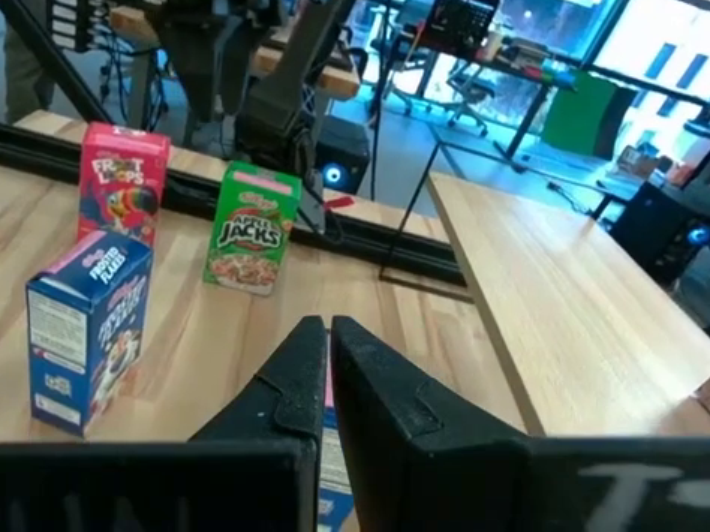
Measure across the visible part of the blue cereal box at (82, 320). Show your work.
Real size ≈ 13.5 cm
Edges: (69, 432), (94, 231)
Size in pixels = √((94 - 69)² + (432 - 231)²) = 203 px
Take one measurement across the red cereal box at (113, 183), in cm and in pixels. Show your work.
Real size ≈ 7.4 cm
Edges: (80, 180), (162, 189)
Size in pixels = √((162 - 80)² + (189 - 180)²) = 82 px
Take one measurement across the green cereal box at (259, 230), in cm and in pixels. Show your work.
Real size ≈ 7.1 cm
Edges: (214, 219), (286, 238)
Size in pixels = √((286 - 214)² + (238 - 219)²) = 74 px
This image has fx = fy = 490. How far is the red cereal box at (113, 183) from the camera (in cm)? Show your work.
Depth = focal length · real size / size in pixels = 490 · 7.4 / 82 = 44.2 cm
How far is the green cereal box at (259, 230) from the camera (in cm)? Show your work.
Depth = focal length · real size / size in pixels = 490 · 7.1 / 74 = 47.0 cm
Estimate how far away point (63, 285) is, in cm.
26.4
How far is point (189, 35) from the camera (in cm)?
32.7
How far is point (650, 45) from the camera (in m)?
3.67
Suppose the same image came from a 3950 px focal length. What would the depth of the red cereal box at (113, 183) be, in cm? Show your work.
Depth = focal length · real size / size in pixels = 3950 · 7.4 / 82 = 356.5 cm
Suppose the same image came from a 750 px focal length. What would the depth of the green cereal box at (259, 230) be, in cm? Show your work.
Depth = focal length · real size / size in pixels = 750 · 7.1 / 74 = 72.0 cm
